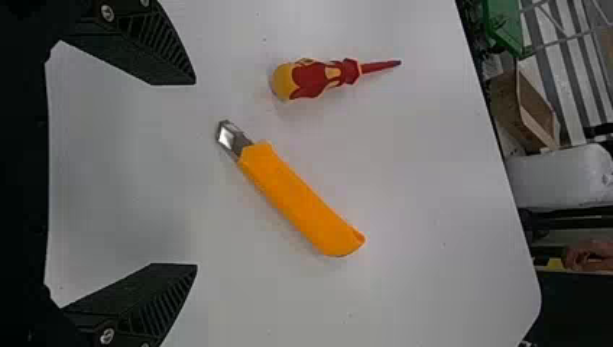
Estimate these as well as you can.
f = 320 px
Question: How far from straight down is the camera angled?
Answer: ~37°.

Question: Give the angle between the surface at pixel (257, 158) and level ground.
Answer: ~17°.

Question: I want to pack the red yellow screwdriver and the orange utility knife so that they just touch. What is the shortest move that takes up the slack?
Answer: ~37 millimetres.

